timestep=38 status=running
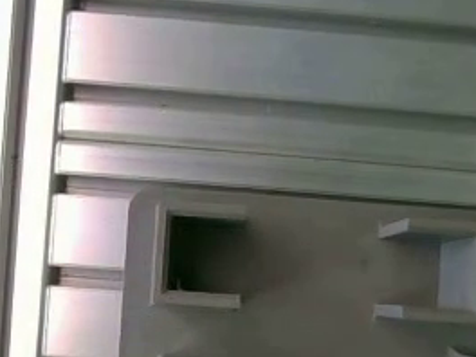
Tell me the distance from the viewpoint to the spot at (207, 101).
Approximately 12.6 inches.

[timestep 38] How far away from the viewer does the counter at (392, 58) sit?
Approximately 12.9 inches.

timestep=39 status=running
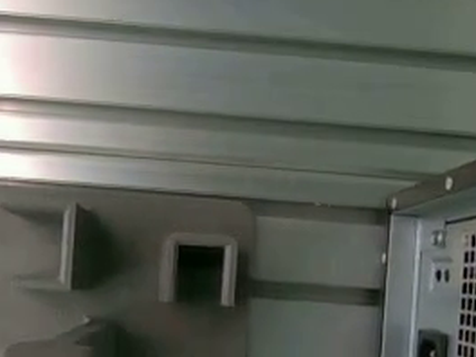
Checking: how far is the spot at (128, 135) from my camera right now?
Approximately 13.9 inches.

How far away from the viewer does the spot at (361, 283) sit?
Approximately 13.8 inches.

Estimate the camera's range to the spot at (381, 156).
Approximately 14.2 inches.

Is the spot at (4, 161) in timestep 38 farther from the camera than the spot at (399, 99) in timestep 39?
Nope.

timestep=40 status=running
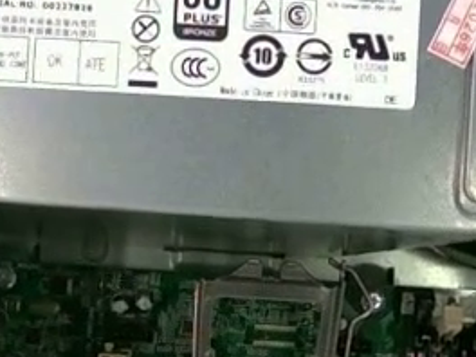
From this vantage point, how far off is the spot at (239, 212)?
Approximately 4.6 inches.

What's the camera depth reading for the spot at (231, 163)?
Approximately 4.6 inches.

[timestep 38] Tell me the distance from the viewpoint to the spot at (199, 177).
Approximately 12.4 inches.

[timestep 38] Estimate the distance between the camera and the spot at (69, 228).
Approximately 12.1 inches.

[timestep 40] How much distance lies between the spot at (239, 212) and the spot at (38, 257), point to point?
Approximately 6.4 inches.

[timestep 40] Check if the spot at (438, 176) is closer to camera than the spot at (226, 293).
Yep.

